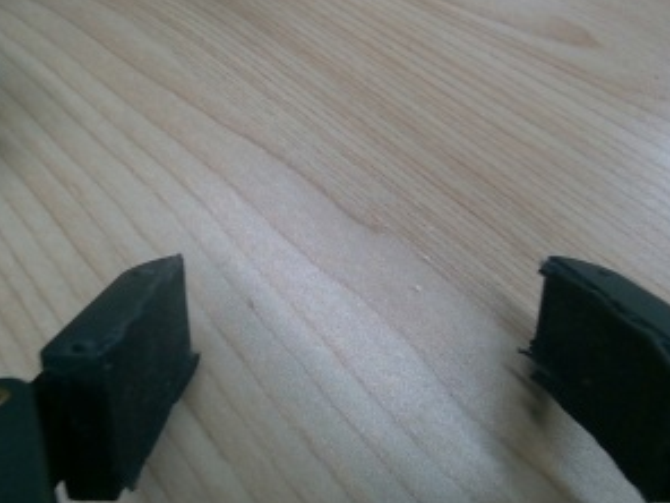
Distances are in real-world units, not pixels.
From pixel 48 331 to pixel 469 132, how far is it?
0.371 feet

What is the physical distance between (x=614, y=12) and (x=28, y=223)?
0.18 meters

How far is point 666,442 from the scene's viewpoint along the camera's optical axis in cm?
6.3

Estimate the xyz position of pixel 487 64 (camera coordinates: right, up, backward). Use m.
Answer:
(0.044, 0.054, -0.144)

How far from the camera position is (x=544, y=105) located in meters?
0.14

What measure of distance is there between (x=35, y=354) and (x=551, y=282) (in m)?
0.10

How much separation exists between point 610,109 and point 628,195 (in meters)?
0.03

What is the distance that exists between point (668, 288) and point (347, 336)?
7.3 cm

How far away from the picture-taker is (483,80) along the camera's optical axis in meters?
0.14

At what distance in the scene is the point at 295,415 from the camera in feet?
0.32

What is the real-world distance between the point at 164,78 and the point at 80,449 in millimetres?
111

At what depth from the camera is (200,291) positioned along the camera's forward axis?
11.0 cm

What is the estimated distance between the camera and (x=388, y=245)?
0.12m

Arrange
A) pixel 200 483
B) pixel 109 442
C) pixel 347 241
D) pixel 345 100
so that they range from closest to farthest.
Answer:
1. pixel 109 442
2. pixel 200 483
3. pixel 347 241
4. pixel 345 100

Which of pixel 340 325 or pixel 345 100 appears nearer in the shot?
pixel 340 325

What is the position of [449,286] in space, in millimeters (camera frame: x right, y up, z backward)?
(26, -8, -111)

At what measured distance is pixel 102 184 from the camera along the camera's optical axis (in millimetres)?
123

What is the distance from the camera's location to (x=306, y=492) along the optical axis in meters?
0.09

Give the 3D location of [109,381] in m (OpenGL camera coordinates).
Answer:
(-0.028, -0.016, -0.060)

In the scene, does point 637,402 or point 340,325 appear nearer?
point 637,402

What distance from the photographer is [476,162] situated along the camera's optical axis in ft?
0.42

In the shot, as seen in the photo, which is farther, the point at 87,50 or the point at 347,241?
the point at 87,50

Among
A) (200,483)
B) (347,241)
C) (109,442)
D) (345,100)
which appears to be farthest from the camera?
(345,100)
